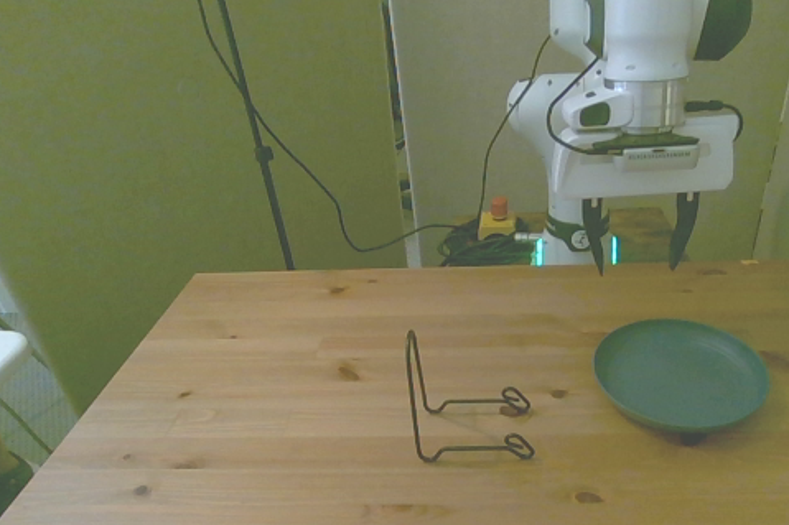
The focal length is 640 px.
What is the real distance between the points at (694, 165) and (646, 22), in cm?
16.4
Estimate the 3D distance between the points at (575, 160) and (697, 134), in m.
0.131
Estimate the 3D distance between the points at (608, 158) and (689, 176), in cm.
9.2
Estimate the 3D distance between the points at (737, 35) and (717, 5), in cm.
4.2
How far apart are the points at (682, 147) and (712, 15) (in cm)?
14.0
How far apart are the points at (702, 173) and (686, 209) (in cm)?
4.5
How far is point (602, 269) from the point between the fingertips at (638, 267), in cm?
4.7
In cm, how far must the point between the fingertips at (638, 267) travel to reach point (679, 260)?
4.8
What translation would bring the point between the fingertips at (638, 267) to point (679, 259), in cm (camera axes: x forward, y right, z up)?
-1.6, 4.5, 0.9
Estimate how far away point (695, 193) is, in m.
0.722
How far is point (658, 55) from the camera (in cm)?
62.7
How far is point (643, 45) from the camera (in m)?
0.623
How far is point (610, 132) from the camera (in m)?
0.676
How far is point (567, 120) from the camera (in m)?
0.672
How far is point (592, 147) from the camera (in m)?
0.687
